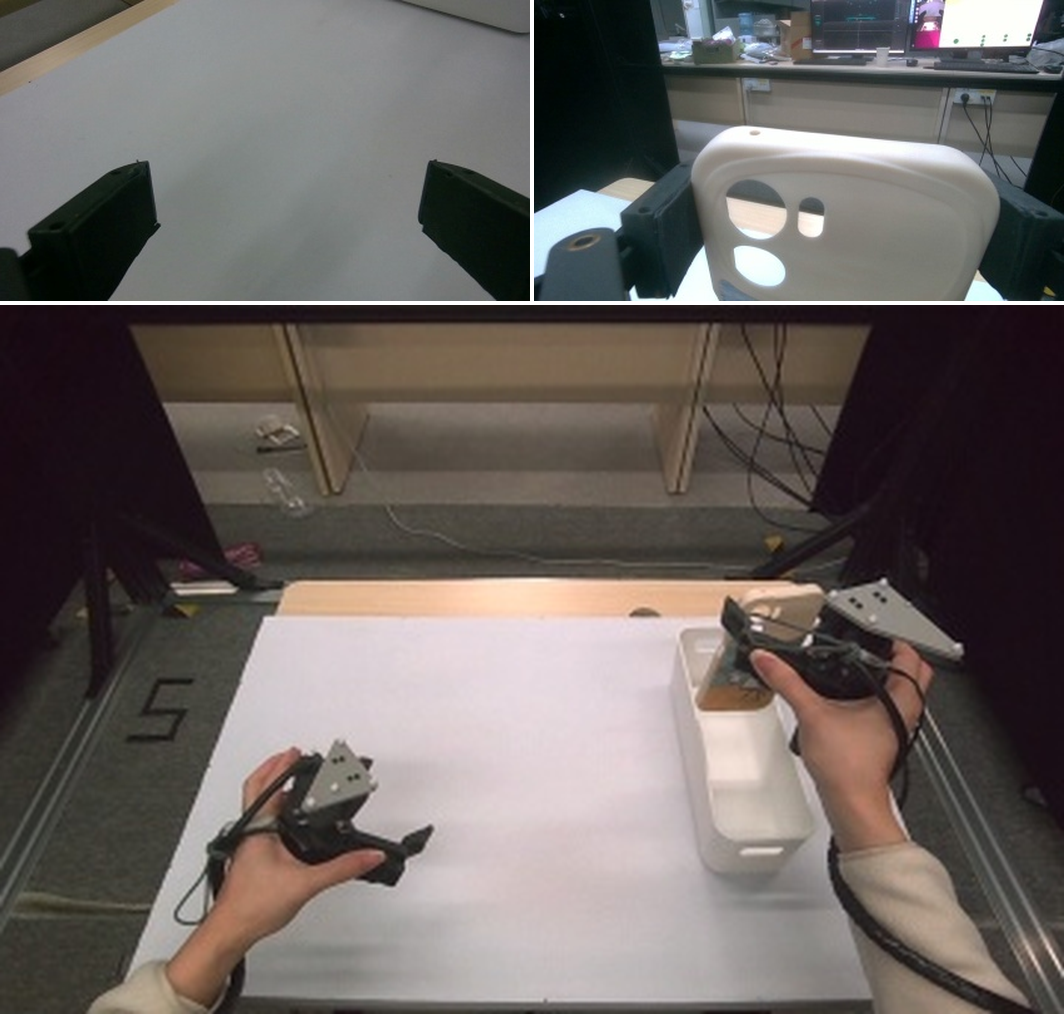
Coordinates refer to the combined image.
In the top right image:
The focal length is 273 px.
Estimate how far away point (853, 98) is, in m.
1.564
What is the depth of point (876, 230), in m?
0.071
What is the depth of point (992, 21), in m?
1.510
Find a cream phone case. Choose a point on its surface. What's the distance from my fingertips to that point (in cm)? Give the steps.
Where the fingertips would meet: at (820, 166), depth ≈ 11.2 cm
Cream phone case: at (846, 220), depth ≈ 7.1 cm
Ahead = object depth - fingertip depth = 7.1 - 11.2 = -4.1 cm
Right of the fingertips ≈ 0.4 cm
Down from the fingertips ≈ 1.2 cm
Straight-line distance = √(ahead² + right² + down²) = √((-4.1)² + 0.4² + 1.2²) = 4.3 cm
